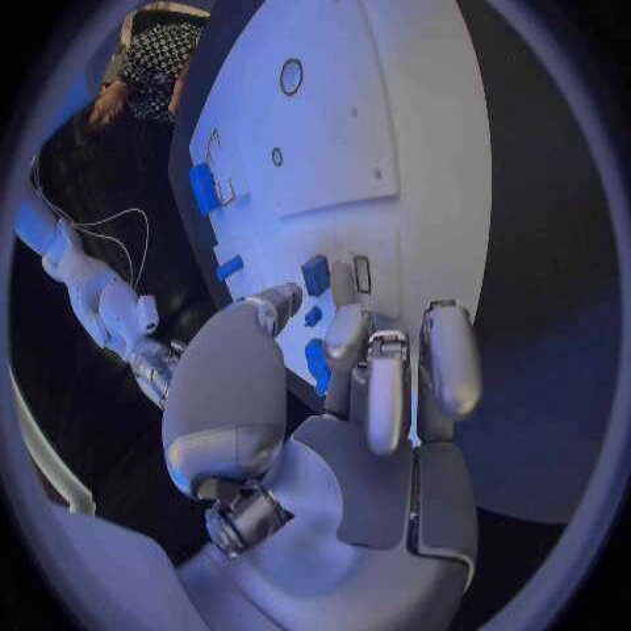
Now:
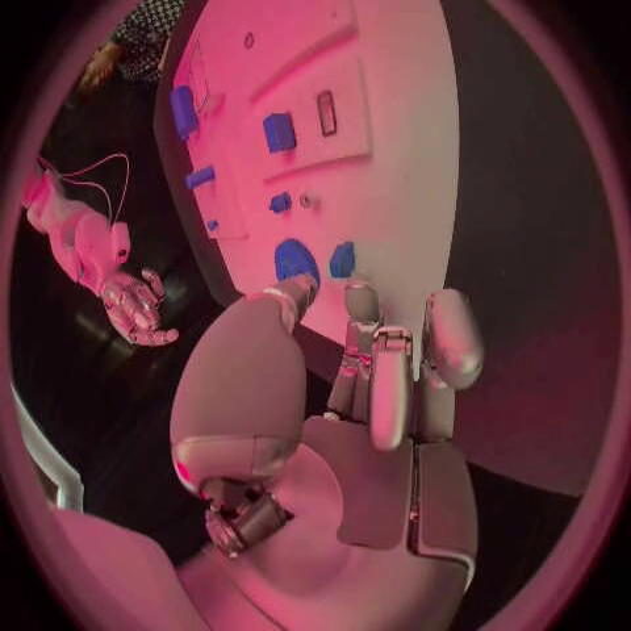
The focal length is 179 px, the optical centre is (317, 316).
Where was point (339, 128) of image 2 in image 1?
[374, 292]
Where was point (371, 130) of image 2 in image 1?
[401, 295]
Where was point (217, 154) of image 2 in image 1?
[244, 245]
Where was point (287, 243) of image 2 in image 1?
[317, 347]
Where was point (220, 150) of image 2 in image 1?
[247, 243]
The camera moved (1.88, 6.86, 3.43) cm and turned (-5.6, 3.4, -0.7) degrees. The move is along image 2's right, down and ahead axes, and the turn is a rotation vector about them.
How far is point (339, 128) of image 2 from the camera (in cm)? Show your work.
In image 1: (374, 292)
Lens distortion: small
With the camera's turn undone = (374, 292) rotated by (5.6, -3.4, 0.7) degrees = (364, 275)
Parallax in y = 275 - 128 = 147 px
Pixels from centre = 275 - 316 = -41 px
Depth = (focal length · move down - pixels from centre · move ahead) / parallax = (179 · 6.86 - (-41) · 3.43) / 147 = (1227.94 - (-140.63)) / 147 = 1368.57 / 147 = 9.3 cm
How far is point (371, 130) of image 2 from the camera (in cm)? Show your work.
In image 1: (401, 295)
Lens distortion: too large to triangulate
Estimated depth ≈ 8.4 cm
